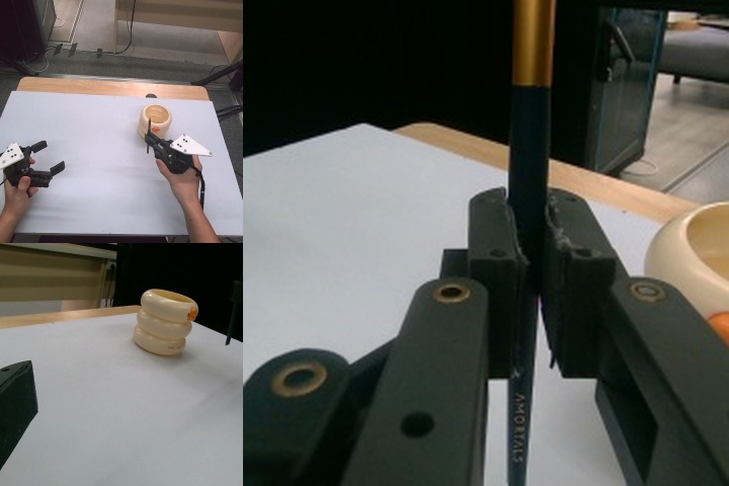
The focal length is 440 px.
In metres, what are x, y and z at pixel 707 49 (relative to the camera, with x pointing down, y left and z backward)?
(-1.267, -1.454, -2.820)

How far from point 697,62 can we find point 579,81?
6.413 ft

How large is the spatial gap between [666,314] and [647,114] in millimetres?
2169

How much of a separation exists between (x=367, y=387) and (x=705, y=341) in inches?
1.97

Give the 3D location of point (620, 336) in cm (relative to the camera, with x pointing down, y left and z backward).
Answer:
(1.5, -2.2, -7.0)

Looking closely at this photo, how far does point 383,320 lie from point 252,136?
102.5 centimetres

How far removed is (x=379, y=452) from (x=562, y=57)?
1.50 meters

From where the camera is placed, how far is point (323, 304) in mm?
299

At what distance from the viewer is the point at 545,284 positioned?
9.5 cm

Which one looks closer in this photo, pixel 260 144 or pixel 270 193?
pixel 270 193

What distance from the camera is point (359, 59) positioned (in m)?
1.29

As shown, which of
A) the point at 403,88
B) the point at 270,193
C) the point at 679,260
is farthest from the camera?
the point at 403,88

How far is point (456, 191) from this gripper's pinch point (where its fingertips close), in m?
0.34

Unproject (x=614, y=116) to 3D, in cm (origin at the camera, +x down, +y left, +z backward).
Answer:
(-49.5, -50.4, -170.4)

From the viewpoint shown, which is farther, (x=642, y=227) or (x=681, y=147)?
(x=681, y=147)

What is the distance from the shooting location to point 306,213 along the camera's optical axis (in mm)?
405

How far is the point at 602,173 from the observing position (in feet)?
5.98

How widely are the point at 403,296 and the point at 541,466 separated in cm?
14.8

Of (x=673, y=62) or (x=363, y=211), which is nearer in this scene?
(x=363, y=211)

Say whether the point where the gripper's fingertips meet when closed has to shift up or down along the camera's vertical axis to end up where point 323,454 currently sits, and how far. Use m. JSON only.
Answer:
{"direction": "down", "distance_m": 0.018}

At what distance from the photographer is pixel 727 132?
8.361ft

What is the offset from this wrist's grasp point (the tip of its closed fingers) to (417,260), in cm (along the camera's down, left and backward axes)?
(0.7, 6.4, -22.9)

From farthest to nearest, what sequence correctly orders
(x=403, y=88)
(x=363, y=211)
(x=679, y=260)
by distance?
(x=403, y=88) → (x=363, y=211) → (x=679, y=260)

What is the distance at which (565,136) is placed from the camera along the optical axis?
5.054 ft

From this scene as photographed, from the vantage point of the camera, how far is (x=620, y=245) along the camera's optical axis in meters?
0.35

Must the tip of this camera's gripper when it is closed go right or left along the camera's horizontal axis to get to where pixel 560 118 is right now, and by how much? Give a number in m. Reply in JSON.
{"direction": "right", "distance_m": 0.244}

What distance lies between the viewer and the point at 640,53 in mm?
1693
